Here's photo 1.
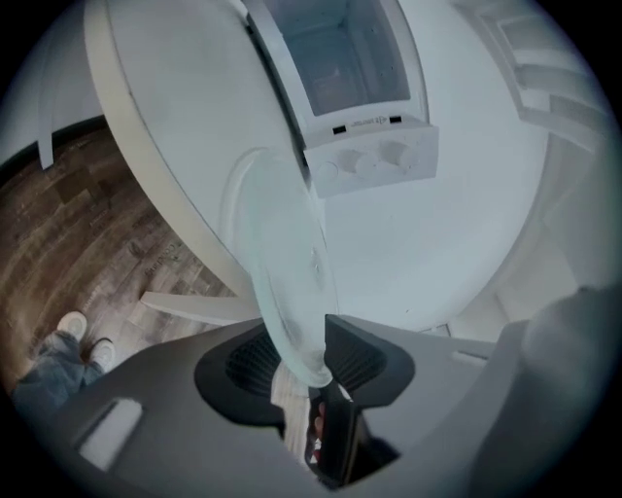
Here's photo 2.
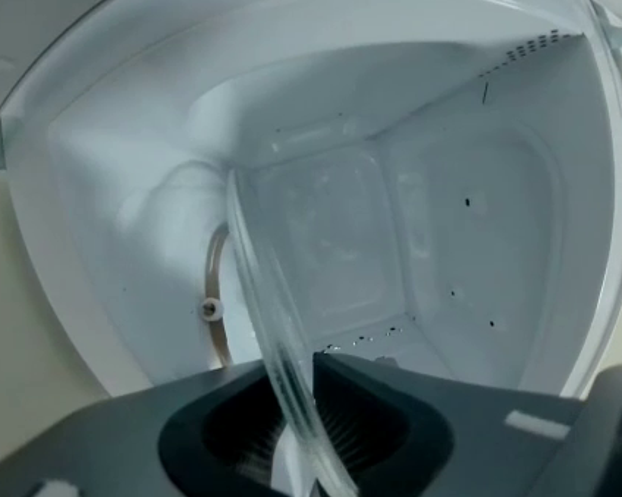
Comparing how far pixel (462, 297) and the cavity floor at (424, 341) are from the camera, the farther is the cavity floor at (424, 341).
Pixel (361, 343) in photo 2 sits 31.3 centimetres from the camera.
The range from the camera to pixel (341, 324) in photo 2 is 33.8 centimetres.
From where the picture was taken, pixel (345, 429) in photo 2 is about 7.8 centimetres away.
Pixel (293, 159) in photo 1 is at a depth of 22.3 centimetres.
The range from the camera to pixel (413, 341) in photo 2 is 28.7 centimetres.
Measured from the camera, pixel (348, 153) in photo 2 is 27.5 centimetres away.
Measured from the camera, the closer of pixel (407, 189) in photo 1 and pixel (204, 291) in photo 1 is pixel (407, 189) in photo 1.
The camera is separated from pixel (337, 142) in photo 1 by 20.3 centimetres.
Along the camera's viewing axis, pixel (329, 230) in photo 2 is 30.8 centimetres out.
